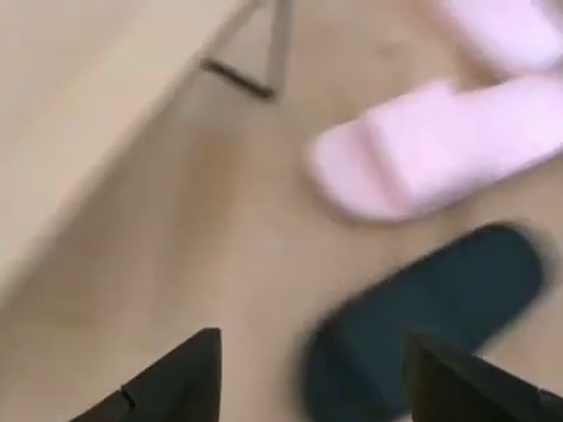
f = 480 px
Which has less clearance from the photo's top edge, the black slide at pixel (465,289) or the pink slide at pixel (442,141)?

The pink slide

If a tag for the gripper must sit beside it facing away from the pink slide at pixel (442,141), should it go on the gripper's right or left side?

Left

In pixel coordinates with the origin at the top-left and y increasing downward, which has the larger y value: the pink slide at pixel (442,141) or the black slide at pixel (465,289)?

The black slide

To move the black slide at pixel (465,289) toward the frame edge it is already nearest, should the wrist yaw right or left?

Left

